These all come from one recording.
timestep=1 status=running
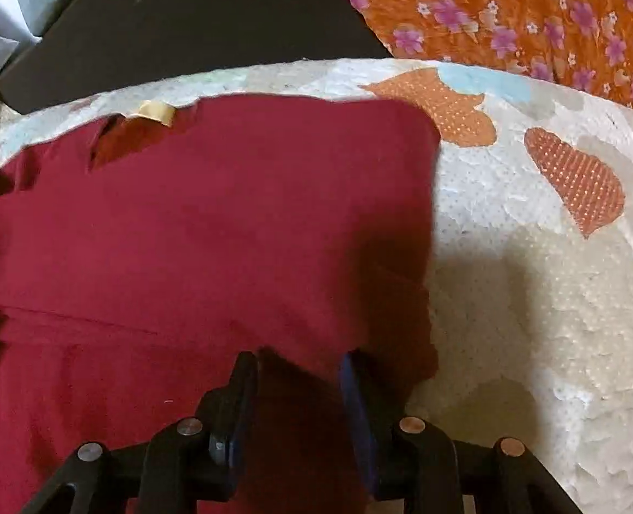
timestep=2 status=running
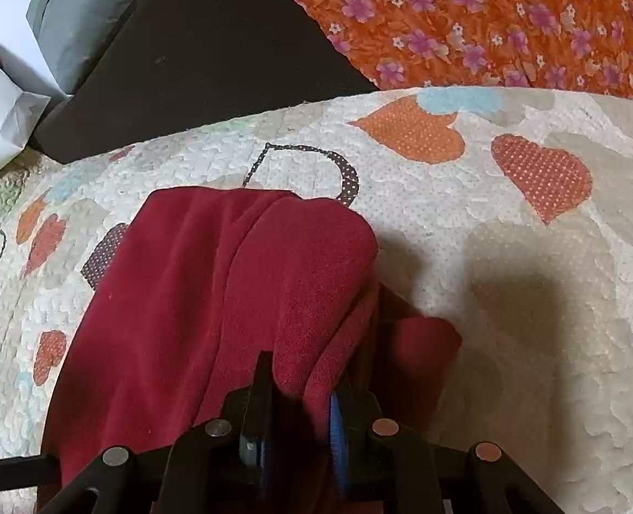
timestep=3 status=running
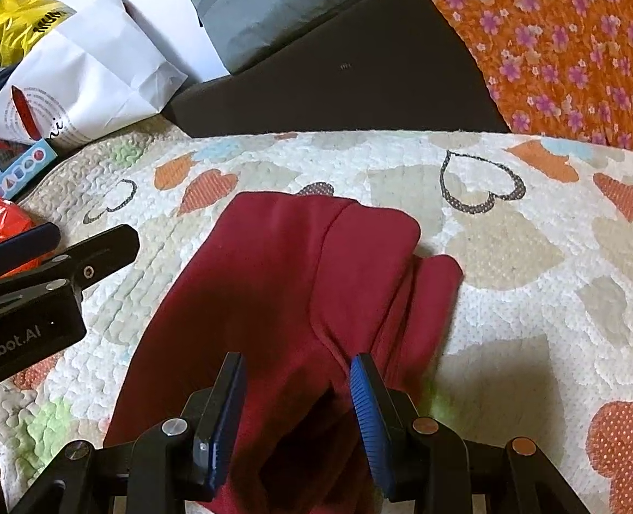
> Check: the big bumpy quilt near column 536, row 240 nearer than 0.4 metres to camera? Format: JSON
{"answer": true}
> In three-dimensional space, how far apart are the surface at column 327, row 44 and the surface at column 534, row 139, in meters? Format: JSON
{"answer_m": 0.343}
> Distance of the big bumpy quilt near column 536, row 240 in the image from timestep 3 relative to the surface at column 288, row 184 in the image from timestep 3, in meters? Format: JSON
{"answer_m": 0.291}
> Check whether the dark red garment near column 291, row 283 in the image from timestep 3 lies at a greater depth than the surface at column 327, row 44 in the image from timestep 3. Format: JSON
{"answer": false}
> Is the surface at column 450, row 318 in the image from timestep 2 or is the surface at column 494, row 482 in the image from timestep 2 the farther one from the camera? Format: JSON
{"answer": "surface at column 450, row 318 in the image from timestep 2"}
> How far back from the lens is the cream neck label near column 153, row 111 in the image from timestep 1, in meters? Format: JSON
{"answer_m": 0.242}
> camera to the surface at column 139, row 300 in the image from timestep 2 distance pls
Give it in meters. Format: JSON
{"answer_m": 0.159}
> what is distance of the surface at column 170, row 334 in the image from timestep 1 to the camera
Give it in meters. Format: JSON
{"answer_m": 0.144}
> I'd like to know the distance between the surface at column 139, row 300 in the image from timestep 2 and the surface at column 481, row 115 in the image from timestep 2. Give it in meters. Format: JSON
{"answer_m": 0.313}
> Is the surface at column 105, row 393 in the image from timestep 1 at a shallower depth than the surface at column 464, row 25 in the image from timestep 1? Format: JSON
{"answer": true}
